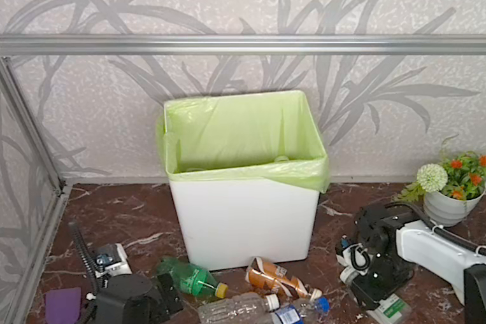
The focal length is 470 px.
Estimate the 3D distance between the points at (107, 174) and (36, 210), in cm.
20.2
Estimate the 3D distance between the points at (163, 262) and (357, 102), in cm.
58.6
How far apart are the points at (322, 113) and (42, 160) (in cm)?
70.9
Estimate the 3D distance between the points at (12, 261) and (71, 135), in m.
0.335
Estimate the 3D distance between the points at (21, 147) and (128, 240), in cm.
33.7
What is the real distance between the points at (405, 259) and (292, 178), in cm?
24.0
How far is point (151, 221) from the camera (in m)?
1.161
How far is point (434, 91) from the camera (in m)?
1.087
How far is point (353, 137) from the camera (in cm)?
119.7
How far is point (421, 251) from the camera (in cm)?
70.7
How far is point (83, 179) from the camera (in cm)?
127.8
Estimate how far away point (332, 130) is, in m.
1.175
